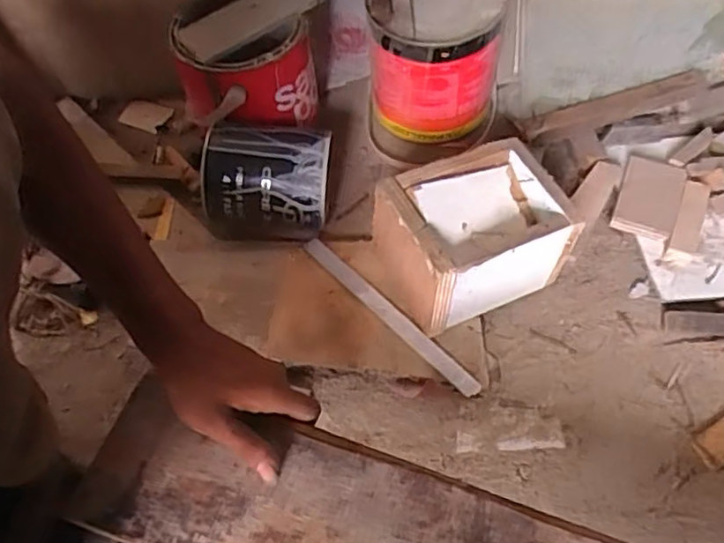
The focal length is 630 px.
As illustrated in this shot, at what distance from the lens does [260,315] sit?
0.643 m

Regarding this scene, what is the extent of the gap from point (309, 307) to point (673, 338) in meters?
0.362

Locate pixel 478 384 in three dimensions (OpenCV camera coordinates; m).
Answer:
(0.109, 0.106, 0.595)

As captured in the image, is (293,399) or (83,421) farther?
(83,421)

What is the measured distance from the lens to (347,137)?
783 millimetres

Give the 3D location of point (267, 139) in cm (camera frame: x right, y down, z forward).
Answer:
(-9.6, -13.5, 64.7)

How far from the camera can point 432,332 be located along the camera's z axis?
0.623 meters

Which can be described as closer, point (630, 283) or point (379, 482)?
point (379, 482)

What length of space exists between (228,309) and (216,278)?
0.133 ft

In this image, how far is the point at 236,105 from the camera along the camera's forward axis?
0.664 m

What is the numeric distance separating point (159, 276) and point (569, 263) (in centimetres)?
42.2

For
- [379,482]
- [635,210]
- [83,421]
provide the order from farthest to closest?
1. [635,210]
2. [83,421]
3. [379,482]

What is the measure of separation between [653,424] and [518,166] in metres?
0.274

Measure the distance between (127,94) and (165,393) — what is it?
50.0 centimetres

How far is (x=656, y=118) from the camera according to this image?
0.743m

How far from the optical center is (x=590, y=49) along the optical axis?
731mm

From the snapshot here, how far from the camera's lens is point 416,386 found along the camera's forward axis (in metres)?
0.609

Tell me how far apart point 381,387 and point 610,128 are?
1.348 ft

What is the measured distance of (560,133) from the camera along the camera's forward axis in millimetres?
748

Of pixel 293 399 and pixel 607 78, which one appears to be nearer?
pixel 293 399

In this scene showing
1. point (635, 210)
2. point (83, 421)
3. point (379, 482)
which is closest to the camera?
point (379, 482)

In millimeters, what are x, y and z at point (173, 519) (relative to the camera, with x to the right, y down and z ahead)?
(-131, 172, 439)

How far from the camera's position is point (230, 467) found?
0.459m
